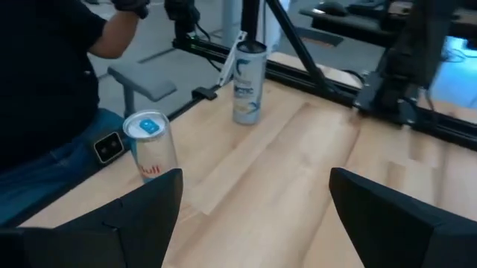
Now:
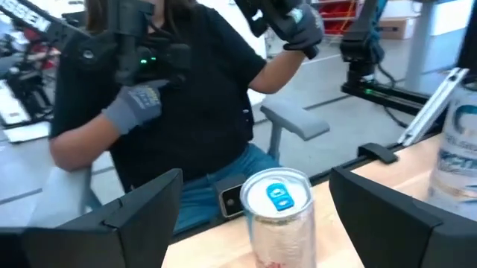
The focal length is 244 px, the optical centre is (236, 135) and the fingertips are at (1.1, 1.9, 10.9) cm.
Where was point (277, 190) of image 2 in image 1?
[147, 123]
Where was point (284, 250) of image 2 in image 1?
[158, 157]
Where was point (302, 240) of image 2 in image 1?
[167, 148]
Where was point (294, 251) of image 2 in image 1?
[164, 156]
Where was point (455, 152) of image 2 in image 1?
[239, 86]
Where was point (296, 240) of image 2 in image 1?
[164, 148]
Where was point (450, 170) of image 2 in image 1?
[239, 97]
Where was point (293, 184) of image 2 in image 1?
[155, 117]
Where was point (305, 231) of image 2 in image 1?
[168, 142]
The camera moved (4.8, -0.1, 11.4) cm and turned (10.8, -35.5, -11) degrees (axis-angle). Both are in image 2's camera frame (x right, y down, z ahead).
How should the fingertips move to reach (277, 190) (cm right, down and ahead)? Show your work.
In image 1: (147, 123)
Lens distortion: small
With the camera's turn undone = (147, 123) rotated by (-10.8, 35.5, 11) degrees = (302, 168)
Parallax in x = 302 - 277 = 25 px
Pixels from centre = 302 - 236 = 66 px
Depth = (focal length × move right - pixels from centre × move ahead) / parallax = (244 × 4.8 - 66 × 11.4) / 25 = (1171.2 - 752.4) / 25 = 418.8 / 25 = 16.8 cm
Right of the camera = (x - centre x) × depth / focal length = (277 - 236) × 16.8 / 244 = 2.8 cm
Down from the camera = (y - centre y) × depth / focal length = (190 - 135) × 16.8 / 244 = 3.8 cm
Offset = (right, down, depth) - fingertips = (2.8, 3.8, 16.8) - (1.1, 1.9, 10.9) = (1.7, 1.9, 5.9) cm
Would the fingertips close on that exact spot? no
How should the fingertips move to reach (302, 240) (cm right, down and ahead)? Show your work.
In image 1: (167, 148)
Lens distortion: small
With the camera's turn undone = (167, 148) rotated by (-10.8, 35.5, 11) degrees = (317, 198)
Parallax in y = 198 - 240 = -42 px
Pixels from centre = 198 - 135 = 63 px
Depth = (focal length × move down - pixels from centre × move ahead) / parallax = (244 × (-0.1) - 63 × 11.4) / (-42) = (-24.4 - 718.2) / (-42) = -742.6 / (-42) = 17.7 cm
Right of the camera = (x - centre x) × depth / focal length = (302 - 236) × 17.7 / 244 = 4.8 cm
Down from the camera = (y - centre y) × depth / focal length = (240 - 135) × 17.7 / 244 = 7.6 cm
Offset = (right, down, depth) - fingertips = (4.8, 7.6, 17.7) - (1.1, 1.9, 10.9) = (3.7, 5.7, 6.8) cm
Would the fingertips close on that exact spot? no
